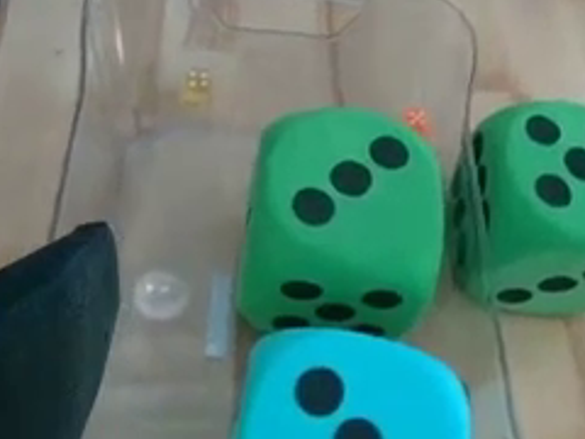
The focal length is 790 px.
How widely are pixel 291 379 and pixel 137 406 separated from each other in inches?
3.97

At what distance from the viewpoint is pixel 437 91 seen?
462 millimetres

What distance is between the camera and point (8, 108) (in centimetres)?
41.8

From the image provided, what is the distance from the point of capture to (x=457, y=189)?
397 millimetres

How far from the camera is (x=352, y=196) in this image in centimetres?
31.8

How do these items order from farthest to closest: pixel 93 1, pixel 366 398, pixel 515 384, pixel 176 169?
1. pixel 93 1
2. pixel 176 169
3. pixel 515 384
4. pixel 366 398

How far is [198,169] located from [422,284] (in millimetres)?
150

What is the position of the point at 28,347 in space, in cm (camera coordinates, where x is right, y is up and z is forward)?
(-2.7, -1.3, 8.6)

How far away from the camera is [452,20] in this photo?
493mm

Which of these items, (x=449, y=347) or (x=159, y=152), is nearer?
(x=449, y=347)

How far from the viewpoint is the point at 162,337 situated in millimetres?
368

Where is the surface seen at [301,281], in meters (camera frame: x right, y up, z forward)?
(0.004, -0.023, 0.313)

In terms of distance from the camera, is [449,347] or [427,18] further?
[427,18]

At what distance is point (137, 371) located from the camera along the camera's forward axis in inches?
14.15

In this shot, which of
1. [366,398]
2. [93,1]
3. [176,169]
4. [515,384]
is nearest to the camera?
[366,398]

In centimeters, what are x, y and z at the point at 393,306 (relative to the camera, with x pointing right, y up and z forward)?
(4.1, -3.4, 32.1)

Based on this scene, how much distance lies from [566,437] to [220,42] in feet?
0.915

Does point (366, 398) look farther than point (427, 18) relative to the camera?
No

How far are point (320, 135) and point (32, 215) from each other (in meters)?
0.151

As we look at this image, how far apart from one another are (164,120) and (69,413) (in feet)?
1.120

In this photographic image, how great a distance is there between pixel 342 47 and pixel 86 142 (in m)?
0.159

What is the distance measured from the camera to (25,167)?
0.403 m

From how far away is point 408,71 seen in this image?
0.467m
